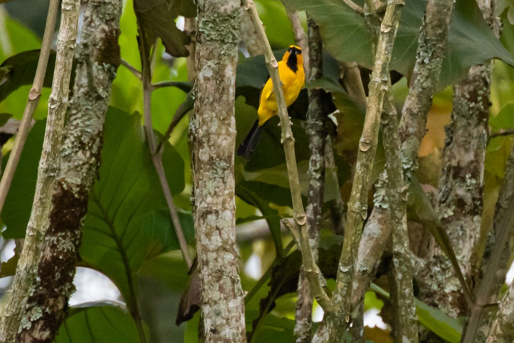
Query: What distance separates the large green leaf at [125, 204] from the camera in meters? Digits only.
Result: 1.71
